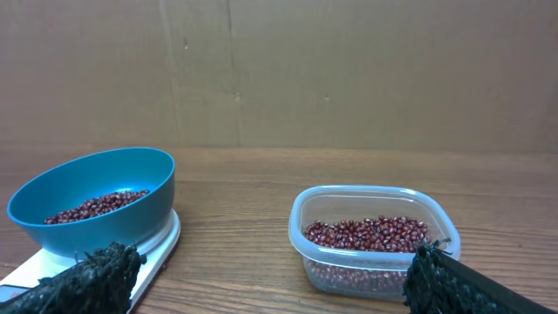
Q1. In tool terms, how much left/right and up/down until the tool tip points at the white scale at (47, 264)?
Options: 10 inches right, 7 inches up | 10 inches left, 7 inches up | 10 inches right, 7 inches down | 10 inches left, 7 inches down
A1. 10 inches left, 7 inches down

